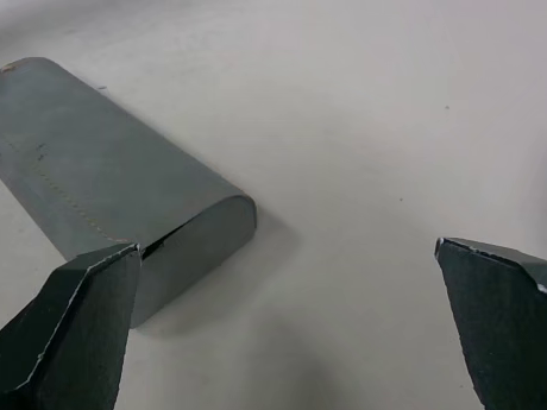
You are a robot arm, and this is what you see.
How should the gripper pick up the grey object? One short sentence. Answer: Grip it gently across its narrower width so it doesn't get crushed.
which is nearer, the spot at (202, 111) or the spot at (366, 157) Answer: The spot at (366, 157)
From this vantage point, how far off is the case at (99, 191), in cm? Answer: 14.6cm
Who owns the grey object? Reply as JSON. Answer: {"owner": null, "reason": "can't tell from the photo"}
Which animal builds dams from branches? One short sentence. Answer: Beavers build dams from branches.
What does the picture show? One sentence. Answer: A grey, case-like object with a rounded end and a stitched line lies on a pale surface, with two dark gripper fingers in the foreground.
